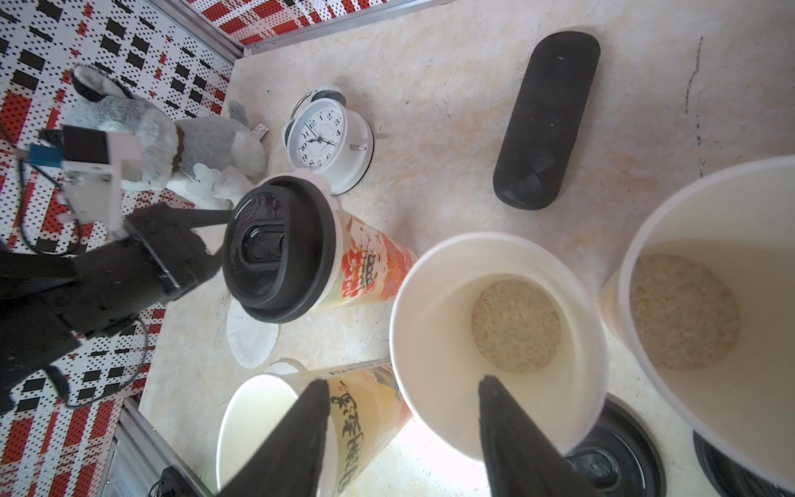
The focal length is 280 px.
quick one: x, y, z of the cup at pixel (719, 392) from the camera in millimetres? axes x right, y forward, z up.

160, 139, -69

If the gripper's fingertips are the origin and the axes are the camera's (x right, y forward, z up), what are the black lid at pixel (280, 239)'s coordinates in millimetres?

-76, 79, 54

From the gripper camera's point of view, where exactly is the white clock? Please answer with x, y, z in millimetres using the axes x right, y forward, z up.

-97, 372, 131

